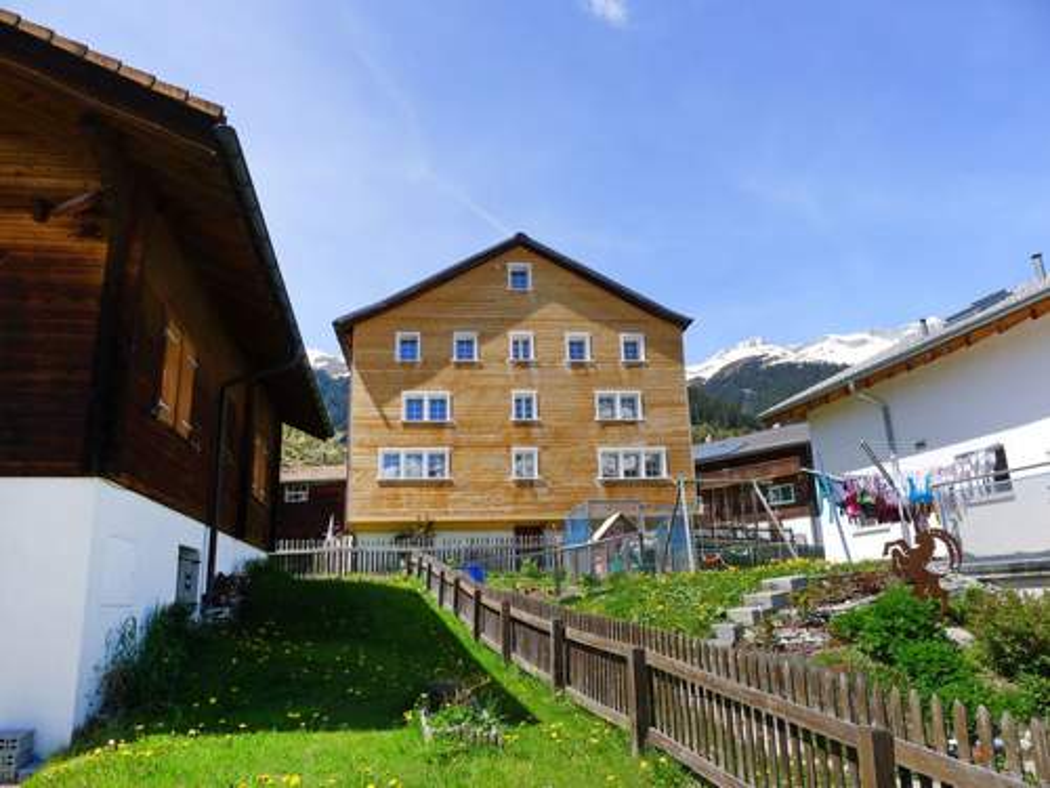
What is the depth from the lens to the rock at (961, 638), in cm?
975.8
